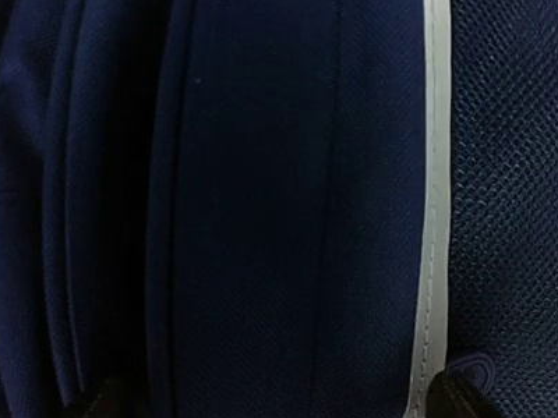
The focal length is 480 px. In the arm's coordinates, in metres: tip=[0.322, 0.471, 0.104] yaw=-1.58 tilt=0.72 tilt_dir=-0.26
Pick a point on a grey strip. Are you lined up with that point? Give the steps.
Grey strip: at (430, 336)
Going straight down, the gripper lands at: (299, 395)
Gap right in the picture ≈ 0.025 m
Gap up in the picture ≈ 0.013 m
Picture right, in the arm's axes = (cos(yaw), sin(yaw)) = (cos(-1.58), sin(-1.58)) = (-0.009, -1.000)
Picture up, in the arm's axes = (-sin(yaw), cos(yaw)) = (1.000, -0.009)
Move = gap right * picture right + gap up * picture up = 0.025 * (-0.009, -1.000) + 0.013 * (1.000, -0.009) = (0.013, -0.025) m
Target = tip + move = (0.322, 0.471) + (0.013, -0.025) = (0.335, 0.446) m
Length of the move = sqrt(0.013^2 + (-0.025)^2) = 0.028 m
Lined up (within 0.02 m)? 0.028 >= 0.02, so no
